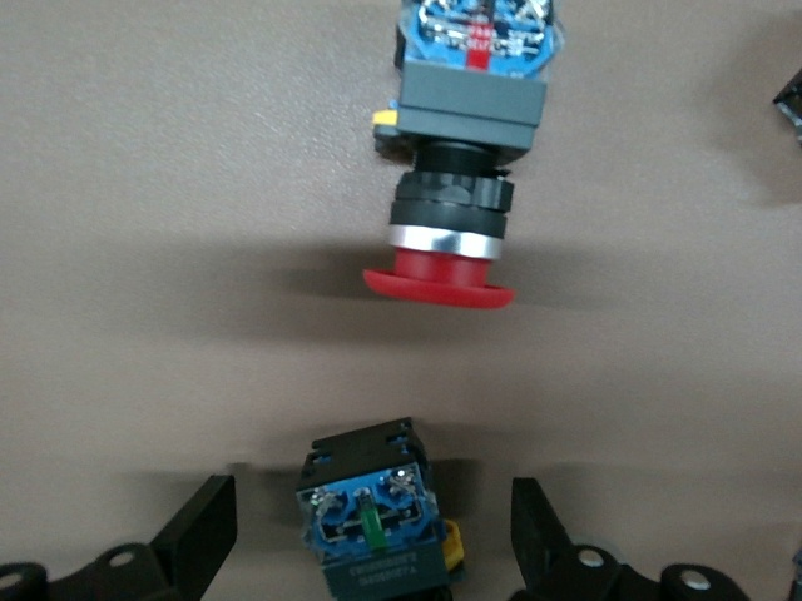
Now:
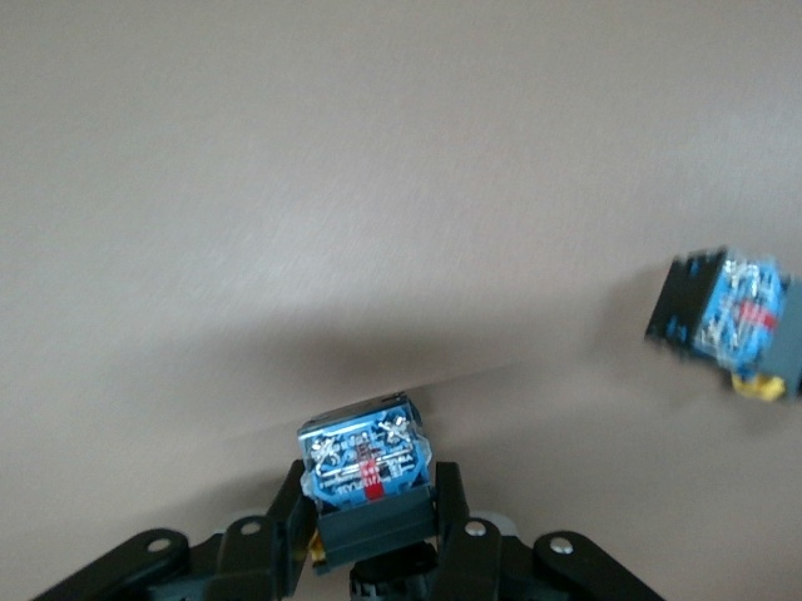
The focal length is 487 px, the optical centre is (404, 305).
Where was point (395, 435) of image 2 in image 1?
moved
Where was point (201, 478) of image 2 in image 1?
[179, 89]
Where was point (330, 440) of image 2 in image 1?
moved
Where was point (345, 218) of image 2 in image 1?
out of view
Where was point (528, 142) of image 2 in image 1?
out of view
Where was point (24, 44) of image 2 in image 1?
out of view
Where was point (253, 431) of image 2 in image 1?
[258, 50]
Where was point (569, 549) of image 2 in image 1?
on the gripper
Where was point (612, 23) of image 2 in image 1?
out of view
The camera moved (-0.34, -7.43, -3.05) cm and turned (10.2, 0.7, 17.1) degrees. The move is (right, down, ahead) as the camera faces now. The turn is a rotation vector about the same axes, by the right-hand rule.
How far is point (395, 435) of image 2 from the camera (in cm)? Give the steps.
Same point in image 1: it moved, so can't triangulate
Depth by eye ≈ 12.5 cm
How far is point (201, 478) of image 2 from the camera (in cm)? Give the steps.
Same point in image 1: (179, 89)
Lens distortion: small
Without the rotation = (179, 89) rotated by (-10.2, -0.7, -17.1) degrees = (144, 255)
Parallax in y = 255 − 478 = -223 px
Pixels from centre = 255 − 305 = -50 px
Depth = (focal length × move down − pixels from centre × move ahead) ÷ parallax = (487 × (-7.43) − (-50) × (-3.05)) ÷ (-223) = (-3618.41 − 152.5) ÷ (-223) = -3770.91 ÷ (-223) = 16.9 cm
